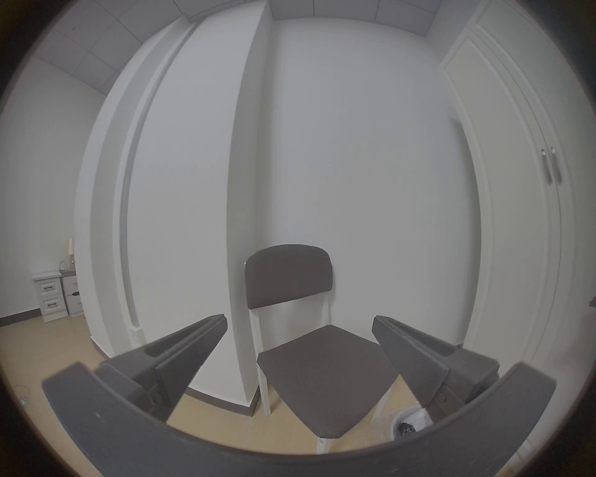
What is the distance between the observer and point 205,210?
489 millimetres

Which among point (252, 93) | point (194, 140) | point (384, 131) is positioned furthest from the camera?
point (384, 131)

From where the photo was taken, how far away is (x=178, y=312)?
1.685 feet

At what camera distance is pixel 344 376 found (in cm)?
35.9

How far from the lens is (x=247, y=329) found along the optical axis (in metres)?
0.58

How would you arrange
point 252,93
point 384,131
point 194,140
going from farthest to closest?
point 384,131
point 252,93
point 194,140

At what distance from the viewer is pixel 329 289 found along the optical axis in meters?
0.67

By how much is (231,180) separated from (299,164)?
356 mm

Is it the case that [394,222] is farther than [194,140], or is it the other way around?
[394,222]

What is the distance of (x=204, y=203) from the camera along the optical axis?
489 mm

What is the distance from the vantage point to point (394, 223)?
2.265 ft

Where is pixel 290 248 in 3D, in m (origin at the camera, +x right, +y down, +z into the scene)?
(-0.024, 0.035, 0.587)

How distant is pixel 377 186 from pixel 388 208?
11.5 centimetres

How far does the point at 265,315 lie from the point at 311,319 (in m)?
0.23

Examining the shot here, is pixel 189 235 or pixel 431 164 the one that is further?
pixel 431 164

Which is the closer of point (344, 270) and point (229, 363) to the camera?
point (229, 363)

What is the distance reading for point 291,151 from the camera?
0.73m

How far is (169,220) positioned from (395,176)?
1.00 meters

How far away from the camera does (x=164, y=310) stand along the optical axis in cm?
52.2

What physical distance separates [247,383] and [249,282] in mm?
483

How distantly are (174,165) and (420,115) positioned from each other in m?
1.27

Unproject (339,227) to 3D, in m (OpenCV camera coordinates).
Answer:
(0.190, -0.053, 0.718)

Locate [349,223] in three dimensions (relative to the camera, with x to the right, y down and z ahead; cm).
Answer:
(23.9, -7.3, 71.3)
